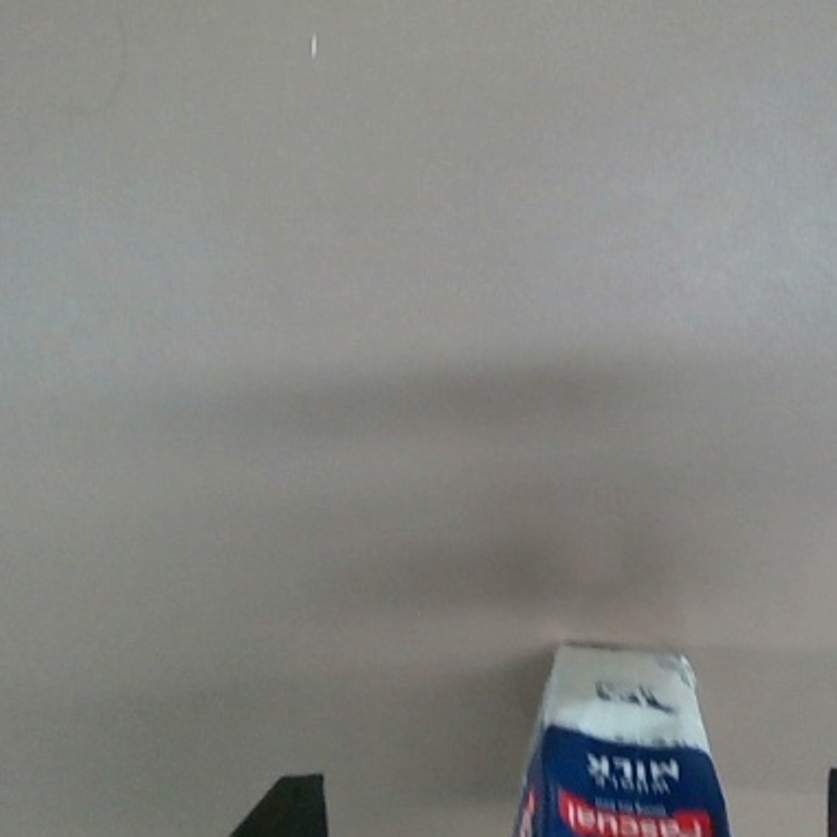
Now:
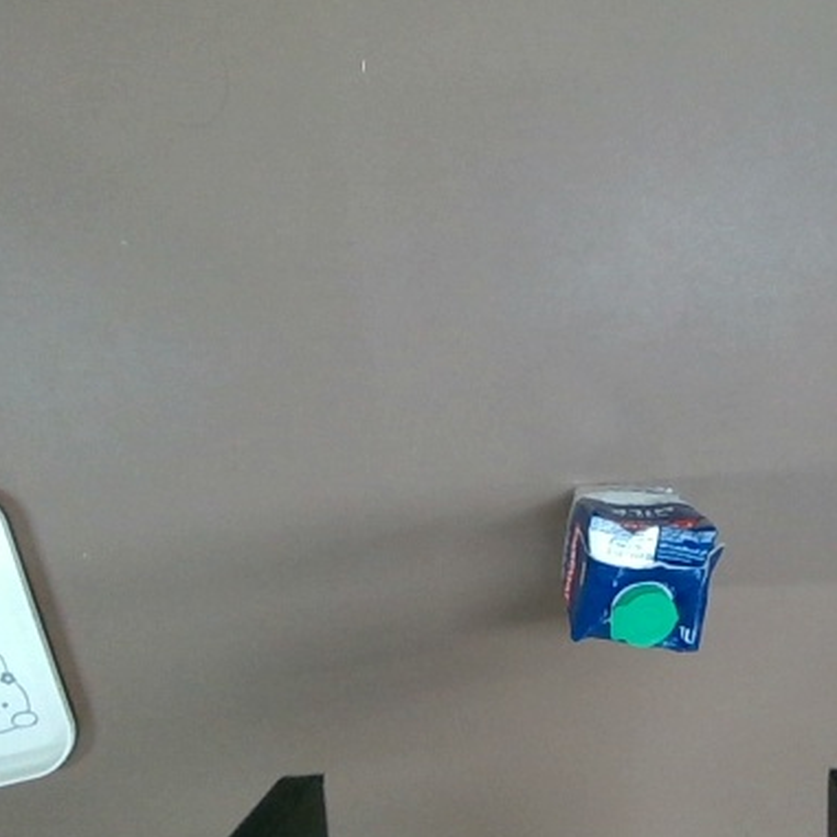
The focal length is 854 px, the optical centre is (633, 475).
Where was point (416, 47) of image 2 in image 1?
[389, 24]
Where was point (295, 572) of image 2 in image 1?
[190, 709]
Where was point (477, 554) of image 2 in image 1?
[425, 714]
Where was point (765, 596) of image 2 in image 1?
[798, 806]
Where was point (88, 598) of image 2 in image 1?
out of view
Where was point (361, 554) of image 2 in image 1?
[275, 697]
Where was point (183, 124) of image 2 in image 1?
[61, 107]
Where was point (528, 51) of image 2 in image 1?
[547, 43]
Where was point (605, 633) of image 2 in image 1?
out of view
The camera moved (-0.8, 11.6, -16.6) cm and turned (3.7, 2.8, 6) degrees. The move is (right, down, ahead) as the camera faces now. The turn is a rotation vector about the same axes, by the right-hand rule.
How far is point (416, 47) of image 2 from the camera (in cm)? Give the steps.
Match in image 1: (389, 24)
Lens distortion: small
With the camera's turn undone = (389, 24) rotated by (-3.7, -2.8, -6) degrees = (309, 115)
Parallax in x = 309 − 416 = -107 px
Pixels from centre = 309 − 633 = -324 px
Depth = (focal length × move right − pixels from centre × move ahead) / parallax = (854 × (-0.8) − (-324) × (-16.6)) / (-107) = (-683.2 − 5378.4) / (-107) = -6061.6 / (-107) = 56.7 cm
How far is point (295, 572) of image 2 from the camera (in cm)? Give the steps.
Match in image 1: (190, 709)
Lens distortion: small
With the camera's turn undone = (190, 709) rotated by (-3.7, -2.8, -6) degrees = (157, 827)
Parallax in y = 827 − 572 = 255 px
Pixels from centre = 827 − 475 = 352 px
Depth = (focal length × move down − pixels from centre × move ahead) / parallax = (854 × 11.6 − 352 × (-16.6)) / 255 = (9906.4 − (-5843.2)) / 255 = 15749.6 / 255 = 61.8 cm
